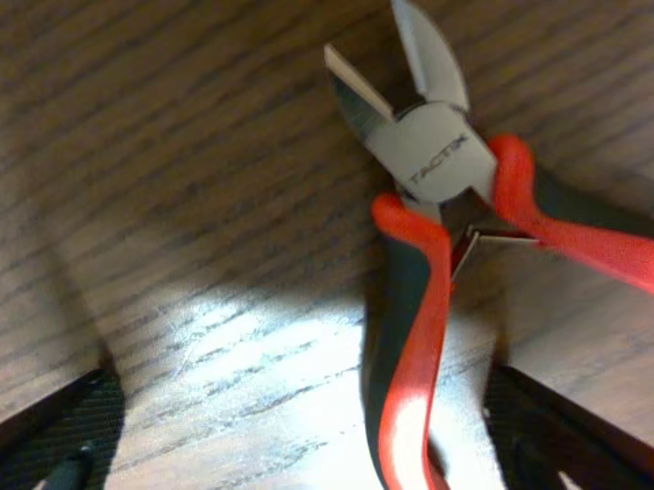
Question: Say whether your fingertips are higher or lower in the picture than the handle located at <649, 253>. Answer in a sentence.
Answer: The fingertips are lower in the picture.

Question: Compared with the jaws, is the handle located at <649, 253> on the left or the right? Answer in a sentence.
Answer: Measured against the claw, the handle located at <649, 253> lies right.

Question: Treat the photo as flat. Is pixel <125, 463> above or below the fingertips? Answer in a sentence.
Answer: Pixel <125, 463> appears below the fingertips in the photo.

